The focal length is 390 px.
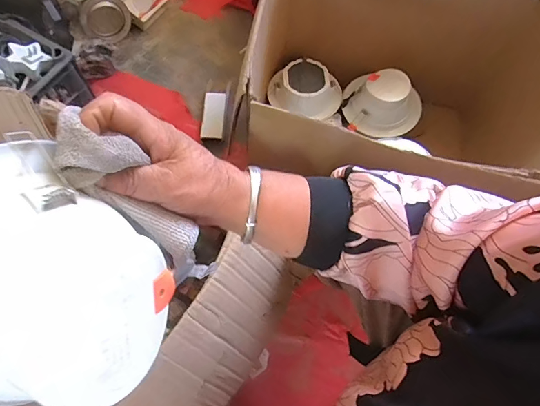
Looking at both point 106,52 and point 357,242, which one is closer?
point 357,242

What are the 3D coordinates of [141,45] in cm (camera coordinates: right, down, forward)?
(-37.5, -45.8, 111.3)

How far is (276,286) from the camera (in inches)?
21.19

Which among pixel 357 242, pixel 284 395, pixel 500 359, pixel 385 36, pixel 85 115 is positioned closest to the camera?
pixel 500 359

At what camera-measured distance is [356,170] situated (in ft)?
1.06

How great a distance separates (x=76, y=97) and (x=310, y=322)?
0.67m

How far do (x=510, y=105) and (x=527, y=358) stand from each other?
86.1 cm

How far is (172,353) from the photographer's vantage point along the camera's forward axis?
0.44 m

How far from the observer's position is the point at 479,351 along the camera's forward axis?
22.4 centimetres

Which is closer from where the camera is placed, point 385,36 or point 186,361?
point 186,361

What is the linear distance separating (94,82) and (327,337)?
0.87 m

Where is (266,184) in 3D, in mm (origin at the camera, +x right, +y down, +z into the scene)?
(-3, -15, 303)

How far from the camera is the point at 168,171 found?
10.22 inches

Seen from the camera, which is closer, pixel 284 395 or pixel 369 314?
pixel 369 314

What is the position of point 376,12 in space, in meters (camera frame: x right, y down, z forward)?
(0.255, -0.455, 0.929)

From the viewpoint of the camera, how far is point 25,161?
0.23 metres

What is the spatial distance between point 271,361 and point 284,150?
1.407 ft

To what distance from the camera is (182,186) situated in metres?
0.26

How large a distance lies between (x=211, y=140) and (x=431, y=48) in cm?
58.7

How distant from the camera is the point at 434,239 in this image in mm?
294

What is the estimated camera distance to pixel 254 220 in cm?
29.9

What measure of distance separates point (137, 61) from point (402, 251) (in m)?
1.02

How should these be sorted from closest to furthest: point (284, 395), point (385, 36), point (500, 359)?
point (500, 359)
point (284, 395)
point (385, 36)
